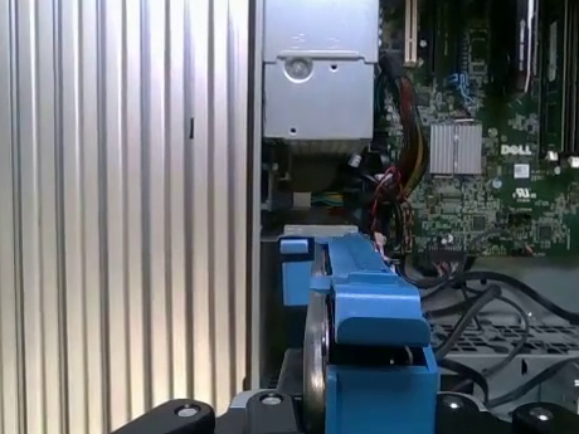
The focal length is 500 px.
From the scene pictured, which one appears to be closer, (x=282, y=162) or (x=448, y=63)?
(x=282, y=162)

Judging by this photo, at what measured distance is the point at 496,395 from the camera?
0.35 metres

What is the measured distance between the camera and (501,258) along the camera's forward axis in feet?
1.43

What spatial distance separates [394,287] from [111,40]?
0.43 meters

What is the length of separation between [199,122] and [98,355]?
23.2cm

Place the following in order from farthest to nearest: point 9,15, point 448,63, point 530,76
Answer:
point 9,15 > point 448,63 > point 530,76

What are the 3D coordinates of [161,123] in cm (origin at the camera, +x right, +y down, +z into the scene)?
(-11.5, -8.4, 45.6)

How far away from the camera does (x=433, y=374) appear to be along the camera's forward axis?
10.1cm

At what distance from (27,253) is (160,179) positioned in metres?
0.14

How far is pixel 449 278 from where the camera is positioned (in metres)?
0.42

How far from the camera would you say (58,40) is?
1.498 ft

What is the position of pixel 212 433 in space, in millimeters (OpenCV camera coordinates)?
(-16, 45, 104)

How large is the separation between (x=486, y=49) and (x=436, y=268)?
0.633ft

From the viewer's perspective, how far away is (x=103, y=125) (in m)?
0.46

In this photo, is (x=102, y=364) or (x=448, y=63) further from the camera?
(x=102, y=364)

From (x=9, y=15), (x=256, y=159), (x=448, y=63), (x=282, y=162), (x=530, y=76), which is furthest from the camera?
(x=9, y=15)

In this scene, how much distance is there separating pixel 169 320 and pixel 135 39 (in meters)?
0.26

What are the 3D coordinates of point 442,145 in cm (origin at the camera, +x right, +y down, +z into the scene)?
(13.1, -6.1, 42.1)

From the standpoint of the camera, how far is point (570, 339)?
1.274ft

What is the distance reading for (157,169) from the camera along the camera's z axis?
0.46 m

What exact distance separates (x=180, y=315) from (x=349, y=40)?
291 mm

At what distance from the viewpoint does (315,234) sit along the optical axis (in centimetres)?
29.8
